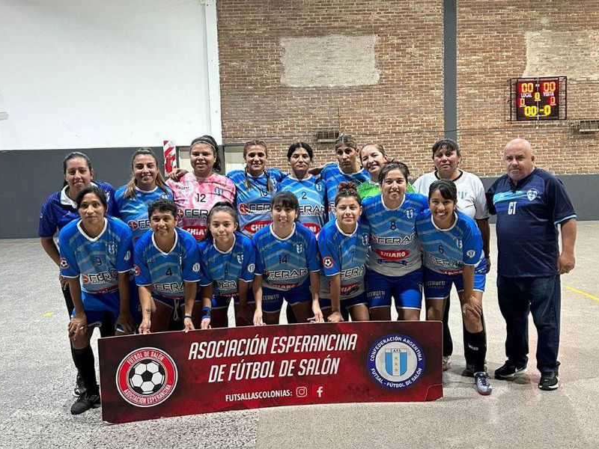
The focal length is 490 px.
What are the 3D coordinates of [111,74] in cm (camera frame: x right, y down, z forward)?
(-507, -406, 1339)

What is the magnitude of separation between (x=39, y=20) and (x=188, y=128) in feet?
15.7

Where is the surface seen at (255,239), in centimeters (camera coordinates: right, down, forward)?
(-34, 11, 379)

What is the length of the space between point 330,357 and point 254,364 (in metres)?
0.53

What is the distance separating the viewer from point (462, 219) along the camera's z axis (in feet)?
11.8

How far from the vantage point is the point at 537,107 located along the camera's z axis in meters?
13.5

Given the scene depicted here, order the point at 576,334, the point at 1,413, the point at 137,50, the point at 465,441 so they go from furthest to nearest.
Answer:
the point at 137,50, the point at 576,334, the point at 1,413, the point at 465,441

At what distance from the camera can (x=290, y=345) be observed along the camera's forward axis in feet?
11.2

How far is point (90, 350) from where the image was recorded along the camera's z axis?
368cm

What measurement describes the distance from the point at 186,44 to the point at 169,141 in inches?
106

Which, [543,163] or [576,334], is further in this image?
[543,163]

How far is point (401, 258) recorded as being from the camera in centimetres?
384

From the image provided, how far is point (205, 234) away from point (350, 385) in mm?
1609

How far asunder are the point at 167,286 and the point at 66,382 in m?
1.37

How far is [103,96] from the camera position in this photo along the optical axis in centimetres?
1342

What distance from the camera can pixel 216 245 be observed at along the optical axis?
12.1ft

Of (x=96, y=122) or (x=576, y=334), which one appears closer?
(x=576, y=334)

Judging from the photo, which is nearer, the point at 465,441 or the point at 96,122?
the point at 465,441

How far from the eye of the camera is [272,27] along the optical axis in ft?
43.7

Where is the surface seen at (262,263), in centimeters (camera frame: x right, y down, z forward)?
(-29, 30, 380)

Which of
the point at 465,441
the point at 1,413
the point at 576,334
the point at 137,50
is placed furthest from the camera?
the point at 137,50

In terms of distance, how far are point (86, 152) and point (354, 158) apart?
11414mm

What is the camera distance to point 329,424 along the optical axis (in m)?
3.21
